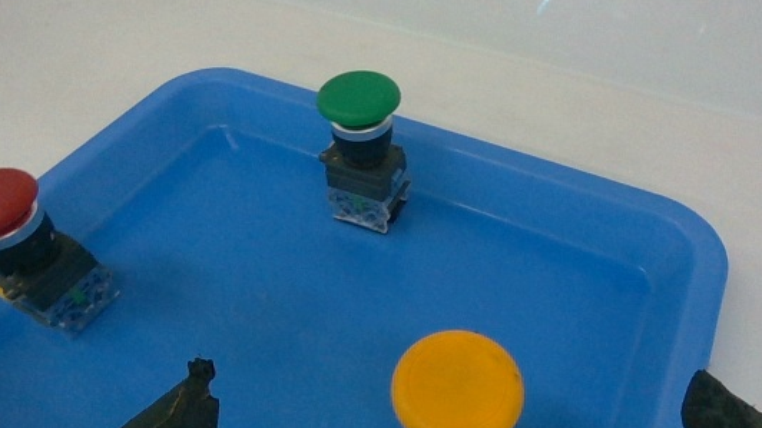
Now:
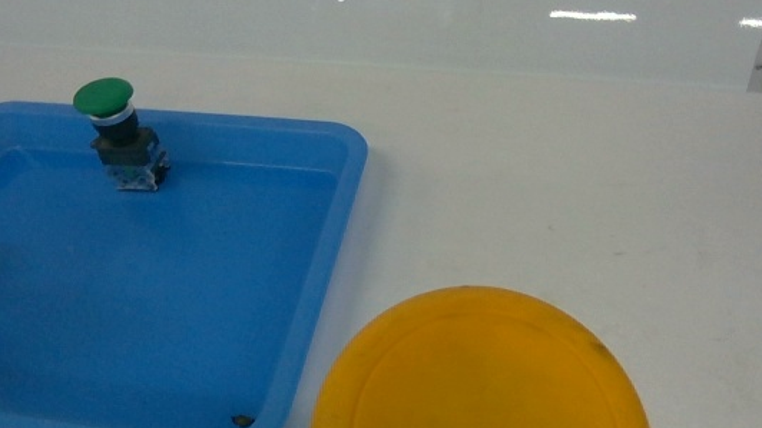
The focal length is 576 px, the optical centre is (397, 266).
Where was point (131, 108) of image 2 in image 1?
[388, 122]
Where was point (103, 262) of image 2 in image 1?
[300, 329]
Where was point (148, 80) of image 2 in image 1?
[389, 66]
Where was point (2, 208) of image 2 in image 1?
[190, 207]
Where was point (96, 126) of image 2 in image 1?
[336, 137]
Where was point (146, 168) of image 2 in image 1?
[384, 204]
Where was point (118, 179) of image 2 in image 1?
[339, 206]
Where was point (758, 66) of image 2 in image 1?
out of view
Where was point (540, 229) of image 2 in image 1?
out of view
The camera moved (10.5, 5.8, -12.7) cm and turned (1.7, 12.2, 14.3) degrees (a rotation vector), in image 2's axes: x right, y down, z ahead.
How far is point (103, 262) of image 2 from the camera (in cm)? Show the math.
Match in image 1: (300, 329)
Lens distortion: small
Without the rotation = (300, 329) rotated by (-1.7, -12.2, -14.3) degrees = (190, 390)
Shift in y = 390 - 262 = 128 px
Pixels from centre = 390 - 266 = 124 px
Depth = (focal length × move down - pixels from centre × move ahead) / shift = (576 × 5.8 - 124 × (-12.7)) / 128 = (3340.8 - (-1574.8)) / 128 = 4915.6 / 128 = 38.4 cm
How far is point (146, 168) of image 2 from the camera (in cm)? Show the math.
Match in image 1: (384, 204)
Lens distortion: small
Without the rotation = (384, 204) rotated by (-1.7, -12.2, -14.3) degrees = (247, 240)
Shift in x = 247 - 146 = 101 px
Pixels from centre = 247 - 397 = -150 px
Depth = (focal length × move right - pixels from centre × move ahead) / shift = (576 × 10.5 - (-150) × (-12.7)) / 101 = (6048 - 1905) / 101 = 4143 / 101 = 41.0 cm
